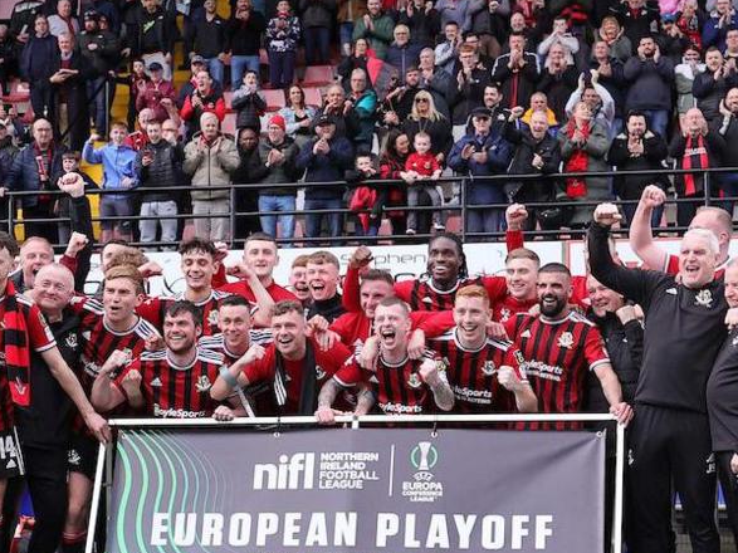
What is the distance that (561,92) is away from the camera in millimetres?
17116

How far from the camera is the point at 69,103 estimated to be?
1990cm

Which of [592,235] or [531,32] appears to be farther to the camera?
[531,32]

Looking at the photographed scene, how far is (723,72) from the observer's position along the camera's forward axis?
1660 centimetres

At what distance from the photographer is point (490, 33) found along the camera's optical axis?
1865 centimetres

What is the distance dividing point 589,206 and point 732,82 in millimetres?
2426

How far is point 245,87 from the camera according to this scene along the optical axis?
60.2ft

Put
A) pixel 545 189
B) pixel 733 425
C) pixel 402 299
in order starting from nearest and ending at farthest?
pixel 733 425 → pixel 402 299 → pixel 545 189

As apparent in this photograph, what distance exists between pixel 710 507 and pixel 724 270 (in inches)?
49.3

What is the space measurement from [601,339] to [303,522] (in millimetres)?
1929

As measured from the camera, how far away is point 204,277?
933 centimetres

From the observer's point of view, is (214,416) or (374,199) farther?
(374,199)

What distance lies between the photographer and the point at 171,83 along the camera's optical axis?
20.1 meters

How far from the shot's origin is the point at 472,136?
53.2ft

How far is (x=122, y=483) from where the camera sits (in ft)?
28.6

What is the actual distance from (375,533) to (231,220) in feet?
28.3

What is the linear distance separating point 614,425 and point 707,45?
10526 millimetres

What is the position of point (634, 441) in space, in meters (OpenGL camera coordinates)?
(1.41, -0.88, -8.29)

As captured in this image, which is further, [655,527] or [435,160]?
[435,160]

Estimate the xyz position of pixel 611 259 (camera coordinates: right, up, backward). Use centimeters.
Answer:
(131, 9, -840)

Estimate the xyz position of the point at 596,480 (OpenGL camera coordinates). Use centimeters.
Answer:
(120, -107, -816)

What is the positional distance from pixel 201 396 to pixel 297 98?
932 cm

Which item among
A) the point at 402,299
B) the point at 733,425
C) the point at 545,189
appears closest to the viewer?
the point at 733,425
